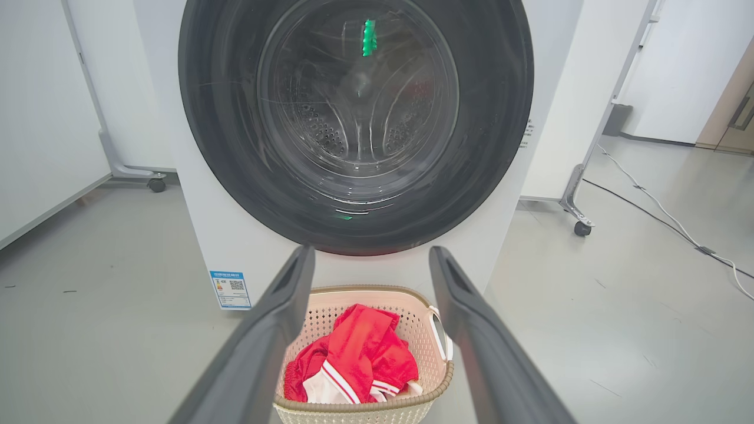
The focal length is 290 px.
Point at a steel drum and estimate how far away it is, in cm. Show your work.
Position in the image: (357, 112)
Edges: (258, 101), (457, 105)
Size in pixels = sqrt((457 - 258)**2 + (105 - 101)**2) = 199 px
Physical size ~ 30.4 cm
Depth = focal length * physical size / size in pixels = 290 * 30.4 / 199 = 44.3 cm
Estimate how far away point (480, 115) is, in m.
0.42
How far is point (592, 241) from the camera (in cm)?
110.3
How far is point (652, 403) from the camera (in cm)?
55.4
